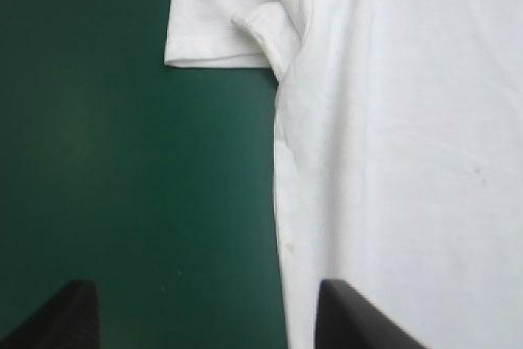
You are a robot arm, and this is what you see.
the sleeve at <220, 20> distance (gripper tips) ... 27 centimeters.
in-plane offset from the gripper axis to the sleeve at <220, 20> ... Right: 1 centimeter, up: 5 centimeters.
